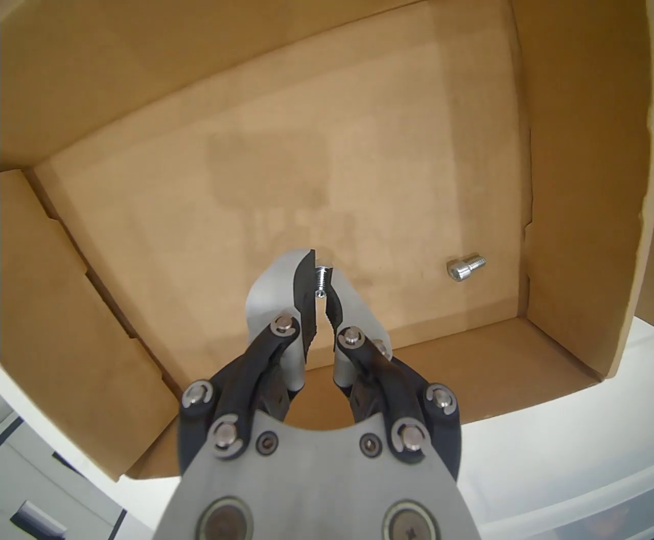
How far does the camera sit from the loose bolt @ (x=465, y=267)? Around 6.0 in.
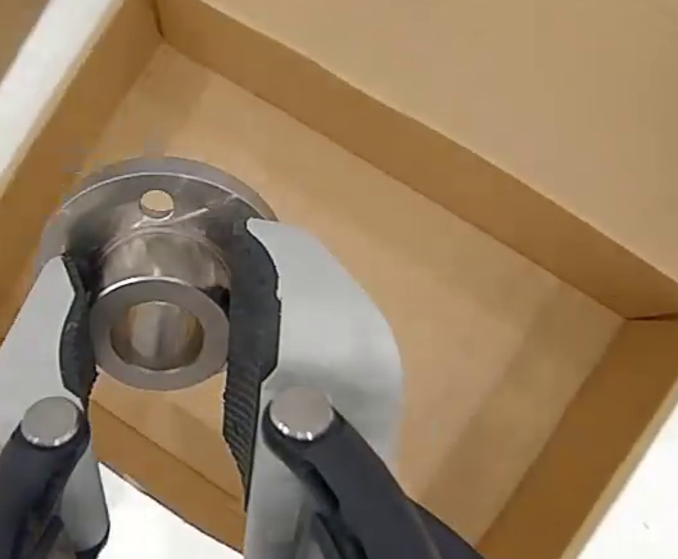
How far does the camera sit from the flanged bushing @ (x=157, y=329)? Around 5.2 in.
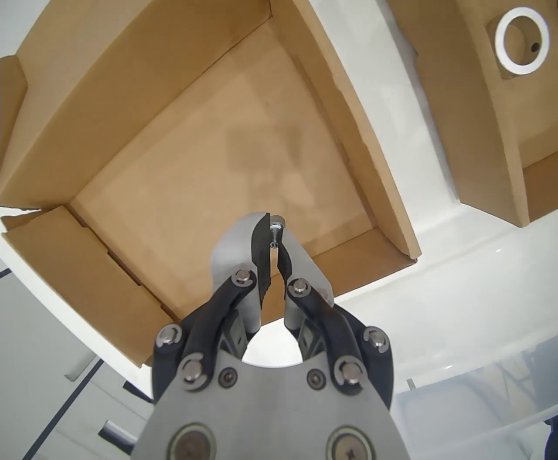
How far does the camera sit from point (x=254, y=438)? Around 1.8 in.
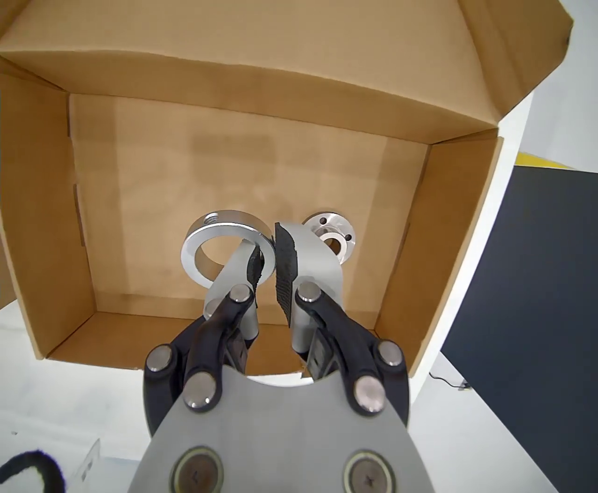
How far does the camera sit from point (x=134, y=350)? Around 7.4 in.
